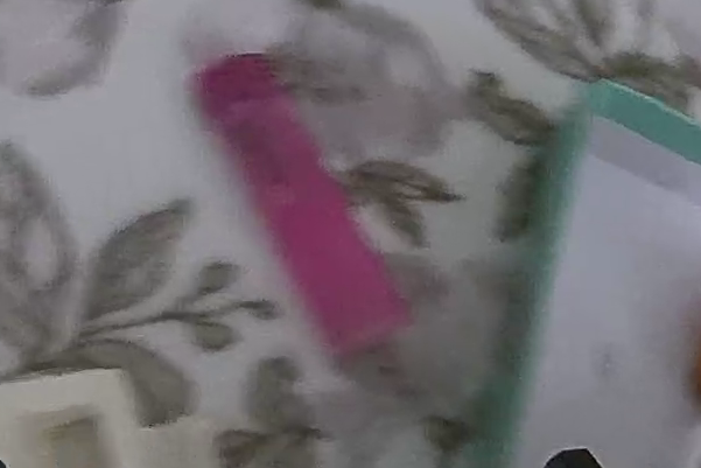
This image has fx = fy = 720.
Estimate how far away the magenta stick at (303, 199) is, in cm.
17.4
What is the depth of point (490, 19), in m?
0.205
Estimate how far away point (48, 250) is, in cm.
16.8
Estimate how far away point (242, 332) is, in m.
0.168
